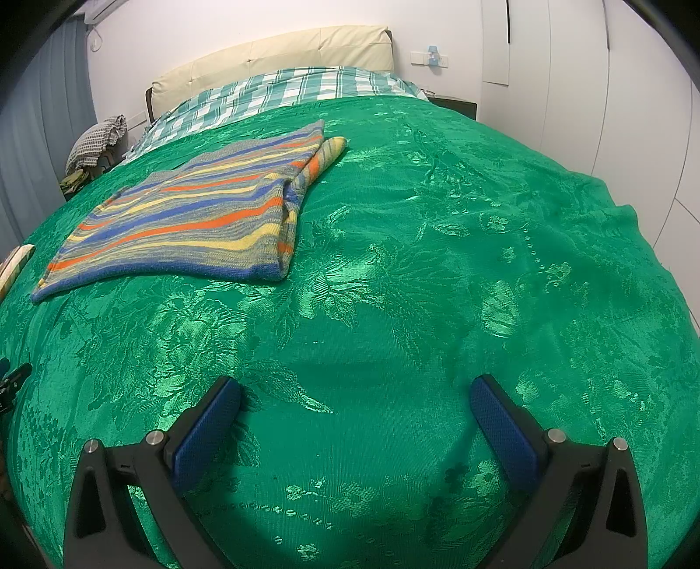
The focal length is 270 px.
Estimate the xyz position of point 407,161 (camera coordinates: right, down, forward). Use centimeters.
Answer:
(5.4, -13.2, 23.0)

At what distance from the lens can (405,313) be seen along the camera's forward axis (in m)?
0.113

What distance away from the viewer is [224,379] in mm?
90

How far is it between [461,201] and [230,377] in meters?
0.178

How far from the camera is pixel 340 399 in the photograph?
0.090 meters

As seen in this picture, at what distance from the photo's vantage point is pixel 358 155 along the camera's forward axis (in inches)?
9.80

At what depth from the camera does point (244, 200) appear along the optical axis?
0.192 m

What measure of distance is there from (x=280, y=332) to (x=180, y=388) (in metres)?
0.054

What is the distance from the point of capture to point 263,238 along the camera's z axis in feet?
0.498

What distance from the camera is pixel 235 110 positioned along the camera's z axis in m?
0.979

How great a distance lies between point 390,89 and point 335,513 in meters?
1.453

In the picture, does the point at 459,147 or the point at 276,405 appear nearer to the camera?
the point at 276,405

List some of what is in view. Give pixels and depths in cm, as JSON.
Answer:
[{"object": "garment", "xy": [197, 215], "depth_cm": 19.0}, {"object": "bedspread", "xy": [481, 262], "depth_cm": 12.9}, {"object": "checked blanket", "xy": [280, 91], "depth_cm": 100.3}, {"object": "striped sleeve", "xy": [323, 153], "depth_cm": 23.5}]

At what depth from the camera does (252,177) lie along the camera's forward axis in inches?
8.91

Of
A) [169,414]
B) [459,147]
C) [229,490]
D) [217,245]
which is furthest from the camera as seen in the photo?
[459,147]

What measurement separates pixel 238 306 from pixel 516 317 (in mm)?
134

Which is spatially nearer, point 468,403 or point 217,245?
point 468,403

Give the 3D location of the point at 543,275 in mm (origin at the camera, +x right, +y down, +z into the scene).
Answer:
(103, -13, 118)
